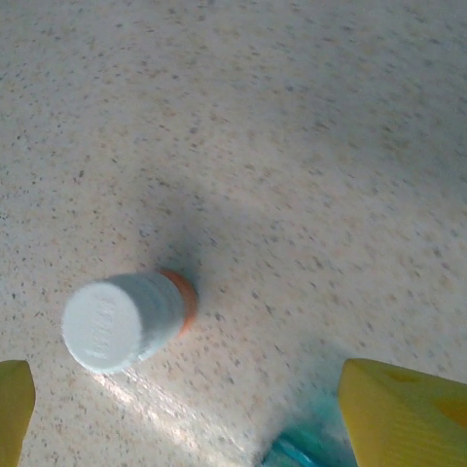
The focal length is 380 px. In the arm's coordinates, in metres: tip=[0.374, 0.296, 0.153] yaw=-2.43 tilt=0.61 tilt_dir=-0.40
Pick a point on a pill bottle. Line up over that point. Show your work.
Pill bottle: pixel (125, 321)
Spot straight below the gripper: (254, 313)
Gap right in the image ≈ -0.045 m
Gap up in the image ≈ 0.004 m
Image right, in the arm's axes = (cos(yaw), sin(yaw)) = (cos(-2.43), sin(-2.43)) = (-0.757, -0.653)
Image up, in the arm's axes = (-sin(yaw), cos(yaw)) = (0.653, -0.757)
Move = gap right × image right + gap up × image up = -0.045 × (-0.757, -0.653) + 0.004 × (0.653, -0.757) = (0.037, 0.026) m
Goal = tip + move = (0.374, 0.296) + (0.037, 0.026) = (0.411, 0.322) m
Distance to move = √(0.037² + 0.026²) = 0.045 m
Already lined up (within 0.02 m)? 0.045 ≥ 0.02, so no
